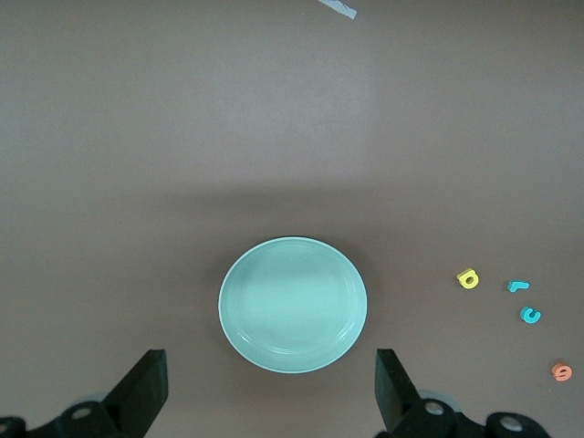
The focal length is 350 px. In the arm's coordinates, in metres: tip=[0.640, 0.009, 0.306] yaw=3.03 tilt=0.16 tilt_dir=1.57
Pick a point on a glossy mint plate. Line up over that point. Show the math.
Glossy mint plate: pixel (293, 297)
Spot straight below the gripper: (282, 211)
Error right in the image ≈ 0.011 m
Error up in the image ≈ -0.119 m
Image right, in the arm's axes = (cos(yaw), sin(yaw)) = (cos(3.03), sin(3.03)) = (-0.994, 0.111)
Image up, in the arm's axes = (-sin(yaw), cos(yaw)) = (-0.111, -0.994)
Move = error right × image right + error up × image up = 0.011 × (-0.994, 0.111) + (-0.119) × (-0.111, -0.994) = (0.002, 0.120) m
Target = tip + move = (0.640, 0.009) + (0.002, 0.120) = (0.642, 0.129) m
Distance to move = √(0.002² + 0.120²) = 0.120 m
Lined up before moving (within 0.02 m)? 0.120 ≥ 0.02, so no
